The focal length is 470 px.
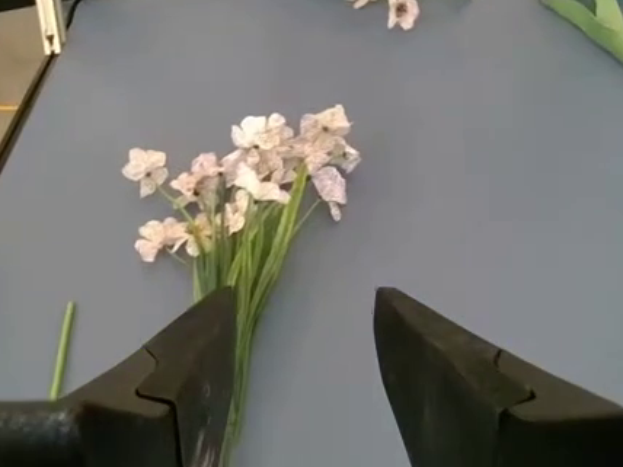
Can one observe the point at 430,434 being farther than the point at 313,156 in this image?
No

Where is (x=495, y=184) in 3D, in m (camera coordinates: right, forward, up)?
(0.118, 0.316, 0.032)

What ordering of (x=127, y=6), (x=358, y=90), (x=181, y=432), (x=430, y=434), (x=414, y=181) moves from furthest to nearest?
(x=127, y=6), (x=358, y=90), (x=414, y=181), (x=430, y=434), (x=181, y=432)

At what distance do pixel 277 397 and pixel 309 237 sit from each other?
10.4 cm

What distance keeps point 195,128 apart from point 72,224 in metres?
0.125

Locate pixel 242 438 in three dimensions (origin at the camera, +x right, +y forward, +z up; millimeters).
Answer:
(-37, 249, -110)

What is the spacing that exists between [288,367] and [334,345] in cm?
2.8

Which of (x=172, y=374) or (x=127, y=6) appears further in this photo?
(x=127, y=6)

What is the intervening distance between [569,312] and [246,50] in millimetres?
332

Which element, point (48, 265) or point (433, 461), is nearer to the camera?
point (433, 461)

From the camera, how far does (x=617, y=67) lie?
35.4 cm

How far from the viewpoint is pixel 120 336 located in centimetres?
28.8

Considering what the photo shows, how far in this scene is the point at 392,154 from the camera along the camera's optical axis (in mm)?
340

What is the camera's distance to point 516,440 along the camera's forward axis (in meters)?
0.060

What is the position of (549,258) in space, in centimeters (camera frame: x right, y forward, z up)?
(13.6, 28.4, -1.4)

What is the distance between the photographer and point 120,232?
0.335 metres

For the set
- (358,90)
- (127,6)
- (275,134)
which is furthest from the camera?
(127,6)

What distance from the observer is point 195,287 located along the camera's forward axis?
29.4 centimetres

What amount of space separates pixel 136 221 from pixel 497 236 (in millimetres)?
246

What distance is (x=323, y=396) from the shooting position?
257 mm

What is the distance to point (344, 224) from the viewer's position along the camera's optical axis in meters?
0.314

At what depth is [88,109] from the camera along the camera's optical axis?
1.370ft

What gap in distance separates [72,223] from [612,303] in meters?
0.357
